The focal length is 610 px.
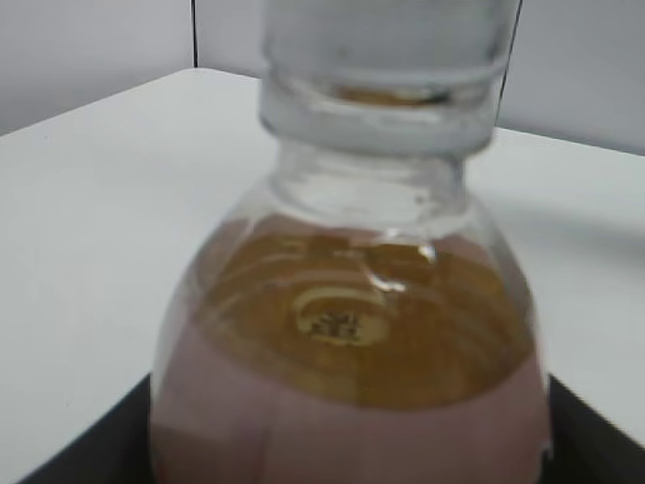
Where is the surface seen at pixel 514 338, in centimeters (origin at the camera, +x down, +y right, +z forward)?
(5.1, 10.3, 33.0)

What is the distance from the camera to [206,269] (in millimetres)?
352

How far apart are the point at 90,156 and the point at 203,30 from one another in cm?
28.5

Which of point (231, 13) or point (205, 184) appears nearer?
point (205, 184)

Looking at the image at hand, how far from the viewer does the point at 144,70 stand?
0.686 m

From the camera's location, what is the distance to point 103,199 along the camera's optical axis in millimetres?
433

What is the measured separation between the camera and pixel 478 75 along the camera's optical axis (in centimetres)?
61.0

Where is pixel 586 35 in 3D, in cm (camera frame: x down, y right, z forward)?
(-18.8, 24.1, 55.7)

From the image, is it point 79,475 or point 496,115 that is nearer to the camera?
point 79,475

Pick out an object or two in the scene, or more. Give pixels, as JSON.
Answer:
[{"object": "cap", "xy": [390, 10]}, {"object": "bottle", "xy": [346, 384]}]

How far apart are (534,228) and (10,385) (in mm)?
341

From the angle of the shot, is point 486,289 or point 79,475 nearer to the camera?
point 79,475

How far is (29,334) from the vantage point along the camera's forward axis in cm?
30.8

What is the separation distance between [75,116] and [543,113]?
44.3 cm

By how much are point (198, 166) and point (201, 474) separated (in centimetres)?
42.3

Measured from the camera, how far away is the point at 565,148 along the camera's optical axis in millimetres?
581

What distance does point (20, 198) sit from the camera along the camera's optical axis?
1.395 ft

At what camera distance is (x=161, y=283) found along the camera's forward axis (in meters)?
0.353
